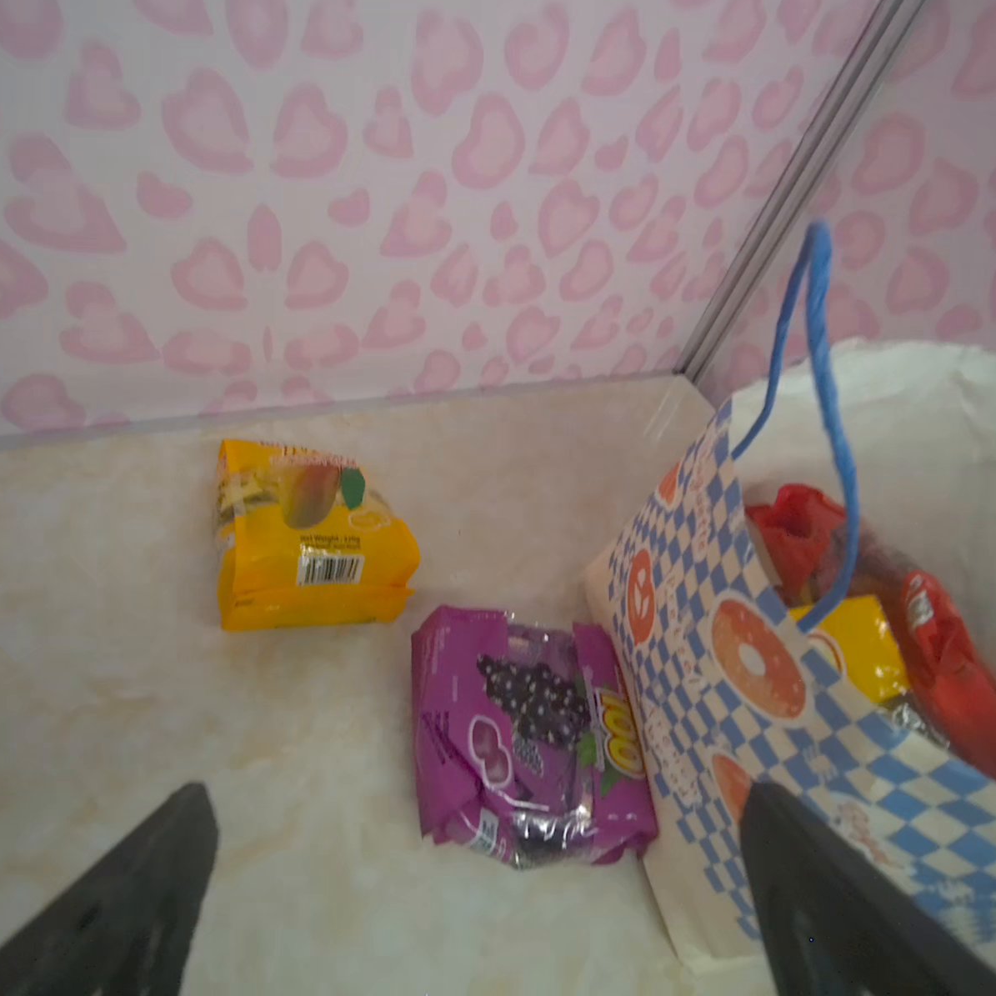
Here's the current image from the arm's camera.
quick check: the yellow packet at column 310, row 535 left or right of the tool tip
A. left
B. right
A
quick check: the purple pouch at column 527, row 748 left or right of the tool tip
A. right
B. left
A
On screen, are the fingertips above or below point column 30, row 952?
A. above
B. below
A
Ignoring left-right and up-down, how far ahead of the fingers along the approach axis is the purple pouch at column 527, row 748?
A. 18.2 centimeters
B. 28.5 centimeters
A
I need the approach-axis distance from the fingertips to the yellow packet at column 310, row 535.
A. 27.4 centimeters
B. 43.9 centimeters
A
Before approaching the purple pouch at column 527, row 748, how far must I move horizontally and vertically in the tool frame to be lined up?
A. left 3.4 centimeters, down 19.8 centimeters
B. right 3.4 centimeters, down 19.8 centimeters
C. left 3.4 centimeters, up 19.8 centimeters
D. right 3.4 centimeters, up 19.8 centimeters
B
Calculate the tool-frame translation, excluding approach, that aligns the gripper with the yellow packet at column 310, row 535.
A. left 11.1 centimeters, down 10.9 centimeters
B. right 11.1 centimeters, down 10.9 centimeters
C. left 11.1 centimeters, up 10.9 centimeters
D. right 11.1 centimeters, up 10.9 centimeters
A
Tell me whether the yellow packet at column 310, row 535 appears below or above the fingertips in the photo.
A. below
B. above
B
